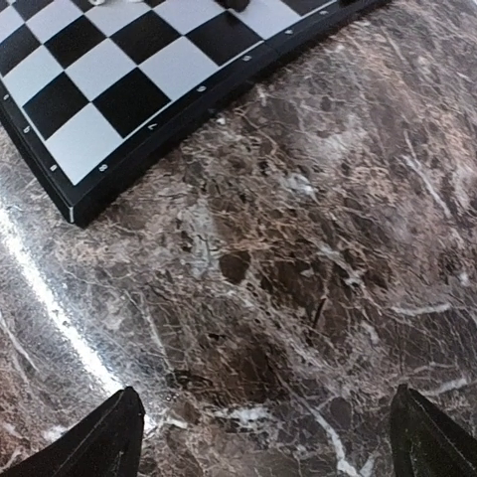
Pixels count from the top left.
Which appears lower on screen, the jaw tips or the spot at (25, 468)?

The spot at (25, 468)

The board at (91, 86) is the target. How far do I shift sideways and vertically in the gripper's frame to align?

Left 9.3 cm, then up 9.4 cm

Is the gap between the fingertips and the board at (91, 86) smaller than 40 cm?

Yes

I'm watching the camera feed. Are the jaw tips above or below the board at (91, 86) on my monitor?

Below

